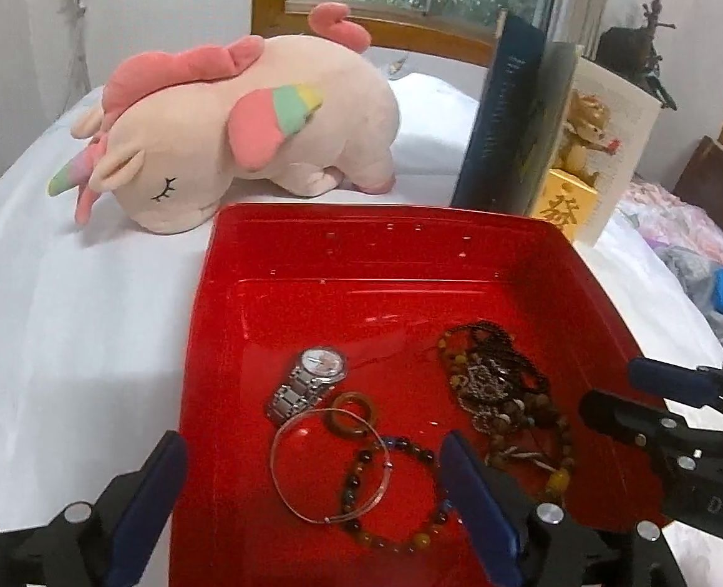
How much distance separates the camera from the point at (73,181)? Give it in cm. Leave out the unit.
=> 22.5
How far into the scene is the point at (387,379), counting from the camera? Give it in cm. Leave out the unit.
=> 23.2
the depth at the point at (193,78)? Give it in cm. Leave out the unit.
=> 23.9
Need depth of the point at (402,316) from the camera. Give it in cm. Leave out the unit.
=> 27.2
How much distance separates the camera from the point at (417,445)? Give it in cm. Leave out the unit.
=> 19.8
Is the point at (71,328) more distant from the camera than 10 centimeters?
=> Yes.
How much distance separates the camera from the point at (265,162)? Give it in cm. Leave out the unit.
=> 25.2
